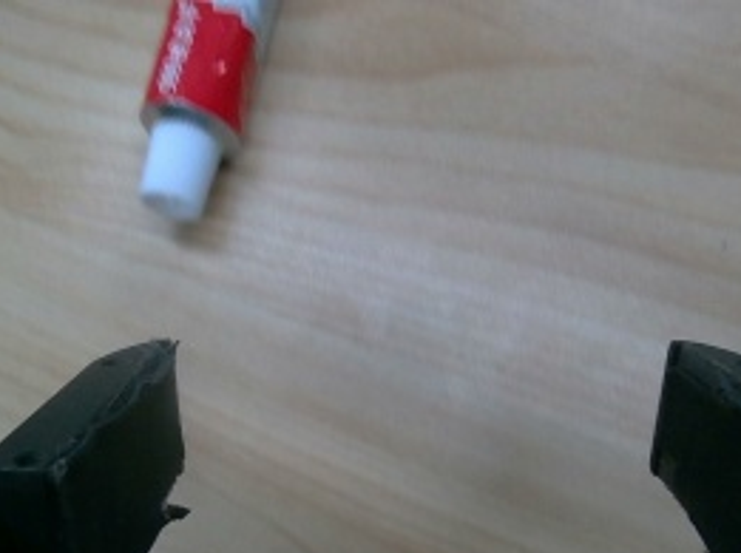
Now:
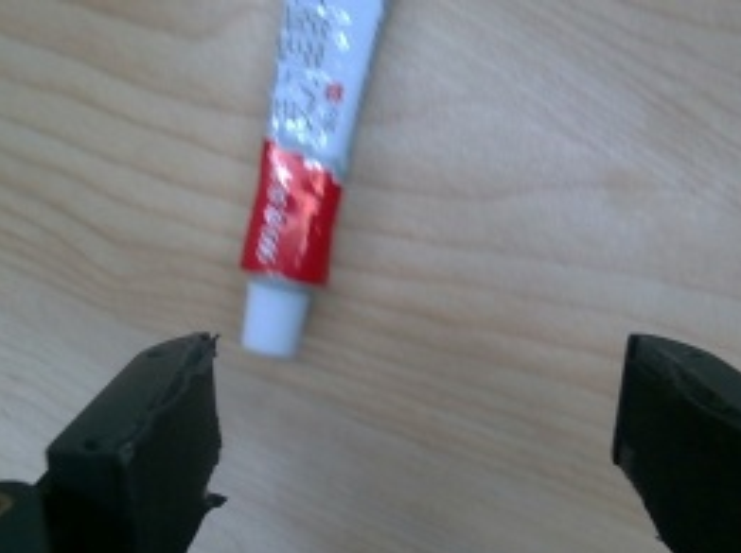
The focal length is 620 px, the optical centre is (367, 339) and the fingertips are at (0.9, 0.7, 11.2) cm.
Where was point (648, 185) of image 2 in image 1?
[570, 61]
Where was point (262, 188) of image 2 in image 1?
[168, 29]
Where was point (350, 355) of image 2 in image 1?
[267, 239]
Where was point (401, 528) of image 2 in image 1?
[335, 451]
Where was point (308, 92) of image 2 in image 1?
out of view
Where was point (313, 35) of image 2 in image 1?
out of view
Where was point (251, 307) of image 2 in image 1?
[152, 152]
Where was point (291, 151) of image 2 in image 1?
out of view
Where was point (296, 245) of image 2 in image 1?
[204, 71]
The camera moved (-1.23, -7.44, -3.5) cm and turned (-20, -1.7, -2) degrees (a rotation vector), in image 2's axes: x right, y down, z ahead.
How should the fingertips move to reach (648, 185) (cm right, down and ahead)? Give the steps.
Match in image 1: (570, 61)
Lens distortion: small
With the camera's turn undone = (570, 61) rotated by (20, 1.7, 2) degrees = (666, -258)
Shift in y = -258 - 185 = -443 px
Pixels from centre = -258 - 339 = -597 px
Depth = (focal length × move down - pixels from centre × move ahead) / shift = (620 × (-7.44) - (-597) × (-3.5)) / (-443) = (-4612.8 - 2089.5) / (-443) = -6702.3 / (-443) = 15.1 cm
Right of the camera = (x - centre x) × depth / focal length = (648 - 367) × 15.1 / 620 = 6.8 cm
Down from the camera = (y - centre y) × depth / focal length = (185 - 339) × 15.1 / 620 = -3.8 cm
Offset = (right, down, depth) - fingertips = (6.8, -3.8, 15.1) - (0.9, 0.7, 11.2) = (5.9, -4.5, 3.9) cm
Would closing now pinch that exact spot? no
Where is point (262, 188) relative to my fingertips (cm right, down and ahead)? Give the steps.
Match in image 1: (168, 29)
Lens distortion: small
With the camera's turn undone = (168, 29) rotated by (20, 1.7, 2) degrees = (150, -319)
Shift in y = -319 - 188 = -507 px
Pixels from centre = -319 - 339 = -658 px
Depth = (focal length × move down - pixels from centre × move ahead) / shift = (620 × (-7.44) - (-658) × (-3.5)) / (-507) = (-4612.8 - 2303) / (-507) = -6915.8 / (-507) = 13.6 cm
Right of the camera = (x - centre x) × depth / focal length = (262 - 367) × 13.6 / 620 = -2.3 cm
Down from the camera = (y - centre y) × depth / focal length = (188 - 339) × 13.6 / 620 = -3.3 cm
Offset = (right, down, depth) - fingertips = (-2.3, -3.3, 13.6) - (0.9, 0.7, 11.2) = (-3.2, -4.0, 2.4) cm
Would closing now pinch that exact spot? no
